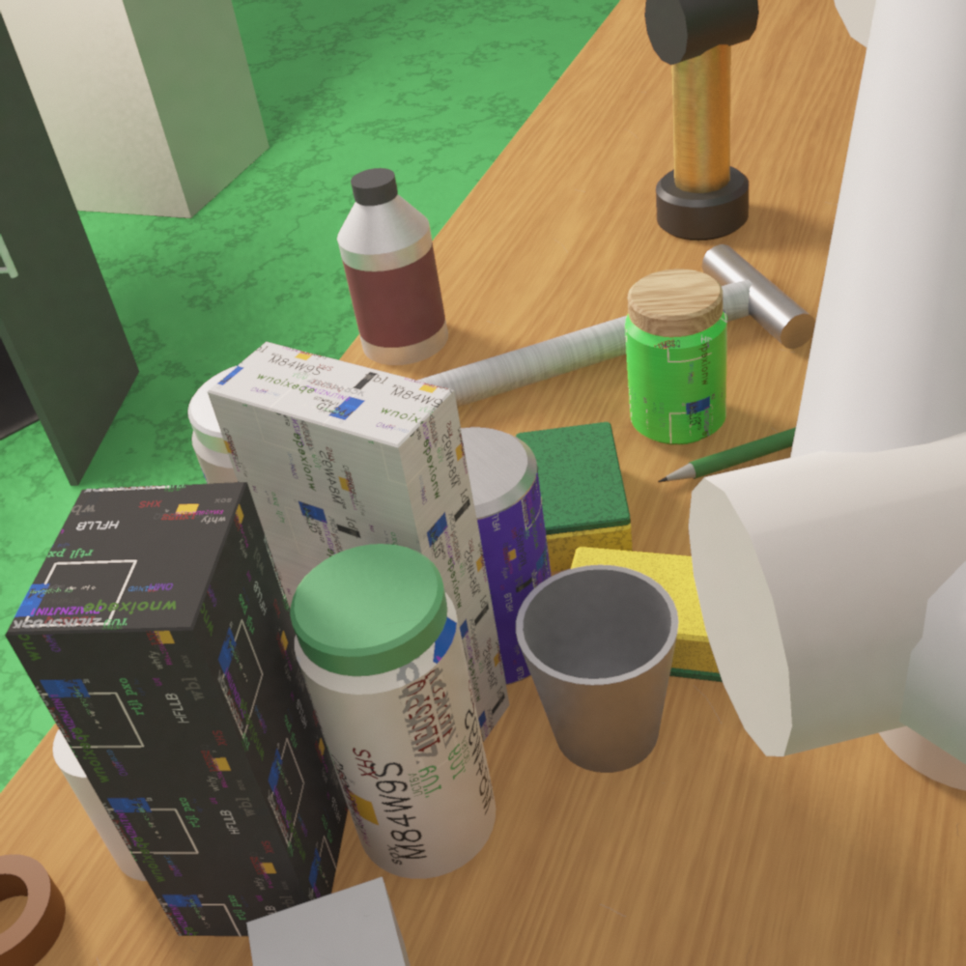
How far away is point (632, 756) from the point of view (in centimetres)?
53.3

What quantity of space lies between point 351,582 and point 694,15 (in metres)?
0.542

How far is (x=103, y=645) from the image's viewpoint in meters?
0.379

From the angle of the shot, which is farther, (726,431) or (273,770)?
(726,431)

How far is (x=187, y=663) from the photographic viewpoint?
38.2cm

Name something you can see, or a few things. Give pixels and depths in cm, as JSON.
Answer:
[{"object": "bottle", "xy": [391, 272], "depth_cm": 77.9}]

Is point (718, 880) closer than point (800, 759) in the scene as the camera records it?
Yes

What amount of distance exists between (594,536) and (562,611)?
0.306 feet

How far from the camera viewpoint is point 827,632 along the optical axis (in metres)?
0.257

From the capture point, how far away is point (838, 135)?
101.8cm

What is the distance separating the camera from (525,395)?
779 mm

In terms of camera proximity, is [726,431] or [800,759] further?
[726,431]

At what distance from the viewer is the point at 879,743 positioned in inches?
21.01

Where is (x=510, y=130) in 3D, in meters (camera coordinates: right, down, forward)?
(0.066, -0.842, 2.760)

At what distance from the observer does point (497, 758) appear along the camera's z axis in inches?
21.83

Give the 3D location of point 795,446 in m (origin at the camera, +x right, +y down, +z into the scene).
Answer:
(0.085, -0.010, 0.312)

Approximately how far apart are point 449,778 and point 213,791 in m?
0.095

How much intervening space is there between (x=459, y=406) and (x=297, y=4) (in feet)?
11.089
